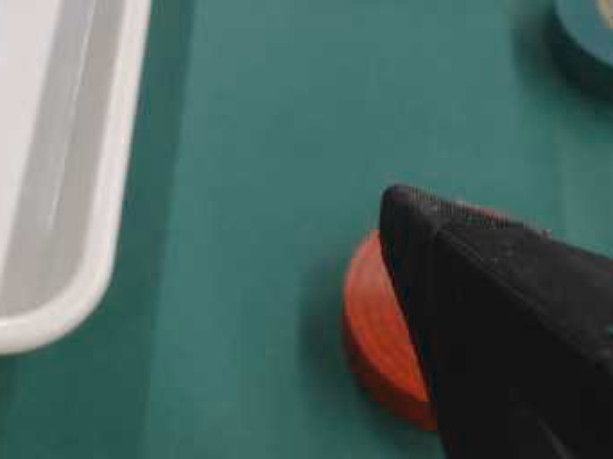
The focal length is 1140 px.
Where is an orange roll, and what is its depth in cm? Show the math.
Position in the image: (380, 336)
Edge pixels: (352, 259), (402, 418)
Size in pixels = √((402 − 352)² + (418 − 259)²) = 167 px
Actual size ≈ 5.1 cm
Depth = focal length × actual size ÷ size in pixels = 1140 × 5.1 ÷ 167 = 34.8 cm
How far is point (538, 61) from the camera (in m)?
0.439
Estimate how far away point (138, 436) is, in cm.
34.6
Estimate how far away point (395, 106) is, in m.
0.425
